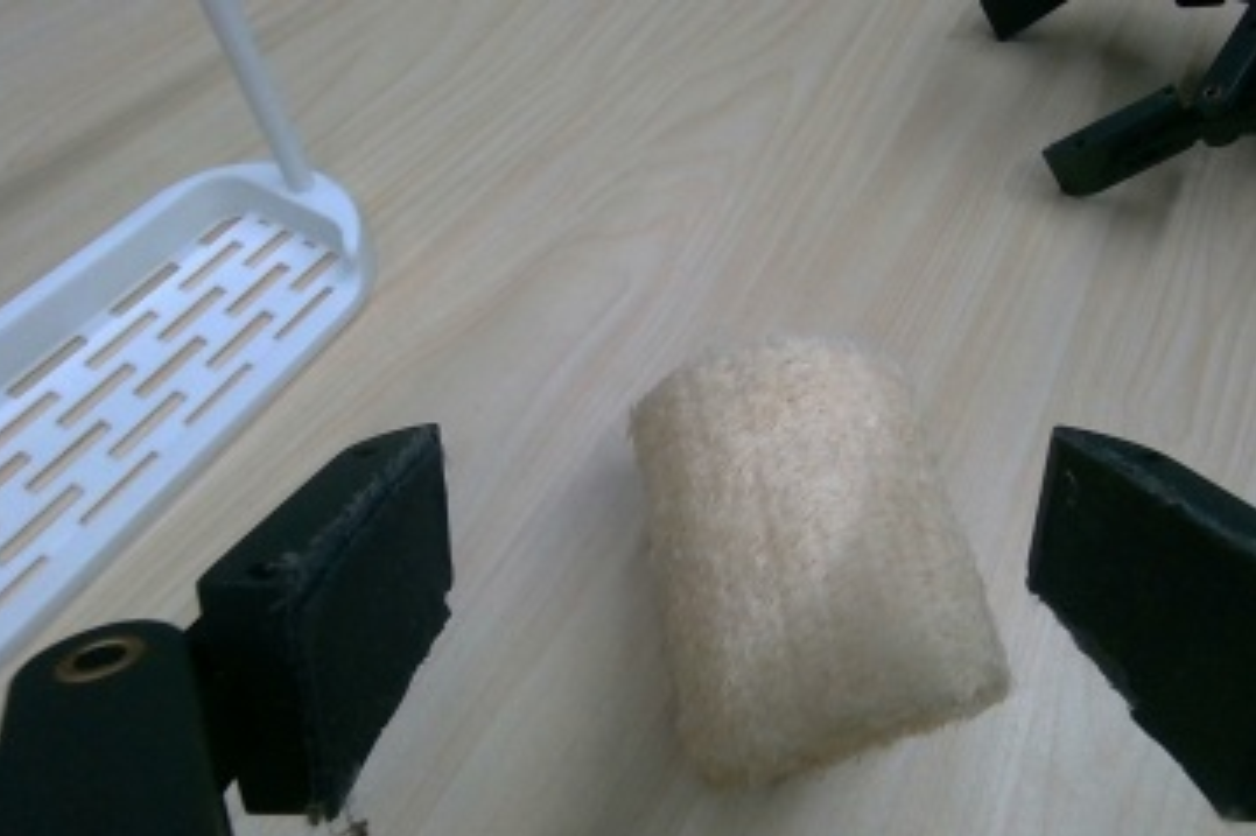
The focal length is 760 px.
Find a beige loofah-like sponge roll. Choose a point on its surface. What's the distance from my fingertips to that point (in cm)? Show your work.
Where the fingertips would meet: pixel (740, 470), depth: about 11.4 cm
Beige loofah-like sponge roll: pixel (809, 554), depth: about 12.7 cm
Ahead = object depth - fingertip depth = 12.7 - 11.4 = 1.3 cm
Right of the fingertips: about 1.3 cm
Down from the fingertips: about 1.5 cm
Straight-line distance = sqrt(ahead^2 + right^2 + down^2) = sqrt(1.3^2 + 1.3^2 + 1.5^2) = 2.4 cm
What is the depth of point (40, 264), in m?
0.221
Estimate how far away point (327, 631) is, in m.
0.067
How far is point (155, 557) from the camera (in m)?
0.178
